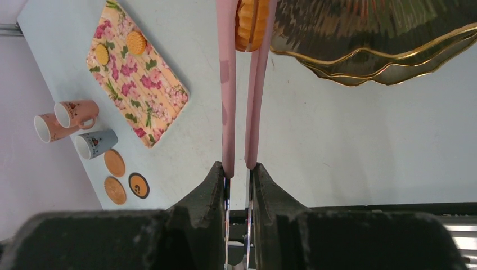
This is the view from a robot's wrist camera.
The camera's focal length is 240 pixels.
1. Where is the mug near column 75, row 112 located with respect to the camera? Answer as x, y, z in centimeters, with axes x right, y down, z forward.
(-43.4, -6.1, 63.0)
